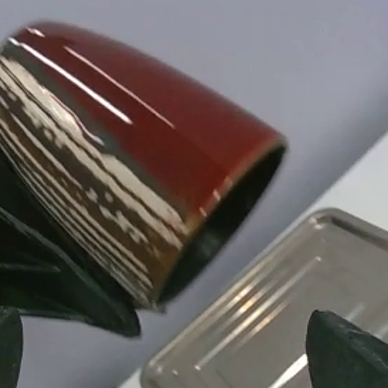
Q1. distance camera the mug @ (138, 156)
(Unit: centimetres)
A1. Around 15 centimetres.

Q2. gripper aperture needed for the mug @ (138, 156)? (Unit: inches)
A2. Around 2 inches.

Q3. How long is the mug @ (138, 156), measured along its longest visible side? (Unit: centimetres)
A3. Around 10 centimetres.

